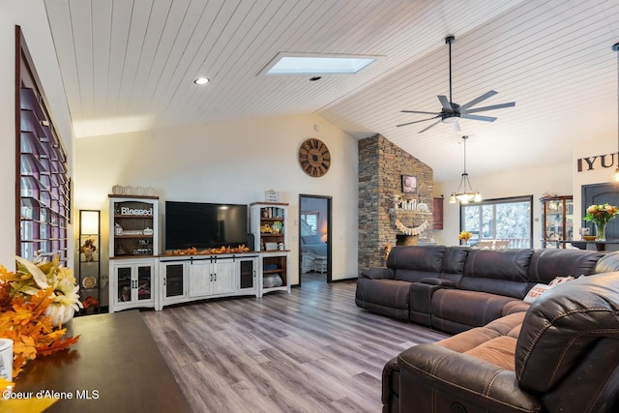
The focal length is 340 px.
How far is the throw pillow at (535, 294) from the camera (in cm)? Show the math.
Endpoints: (524, 302), (545, 284)
True size: about 27.7 cm
Apparent size = sqrt((545 - 524)^2 + (302 - 284)^2) = 28 px
Depth = focal length * true size / apparent size = 340 * 27.7 / 28 = 336.4 cm
